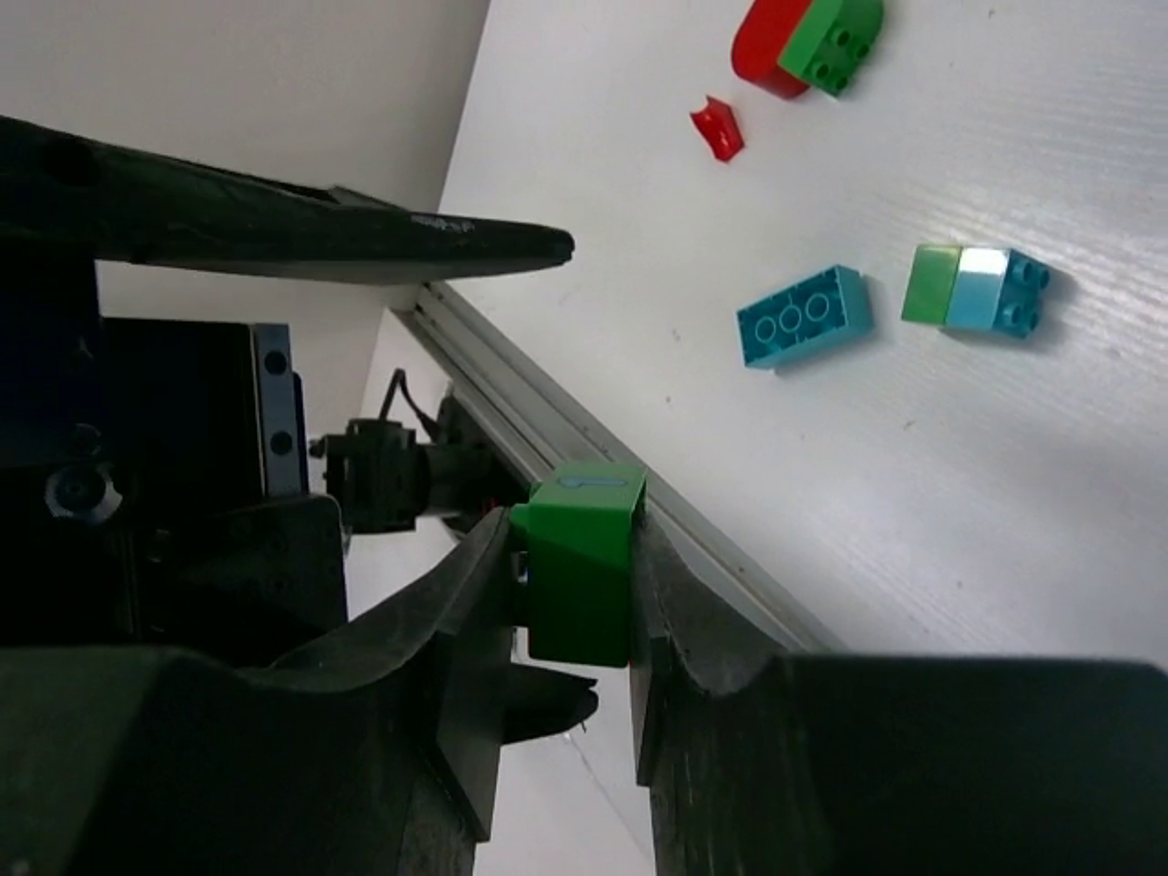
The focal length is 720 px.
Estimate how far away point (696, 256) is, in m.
0.437
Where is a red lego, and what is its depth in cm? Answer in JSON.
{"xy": [769, 28], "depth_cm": 35.8}
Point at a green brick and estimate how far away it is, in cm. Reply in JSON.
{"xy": [935, 265], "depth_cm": 28.7}
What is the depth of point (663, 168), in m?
0.462
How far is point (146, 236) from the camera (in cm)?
11.5
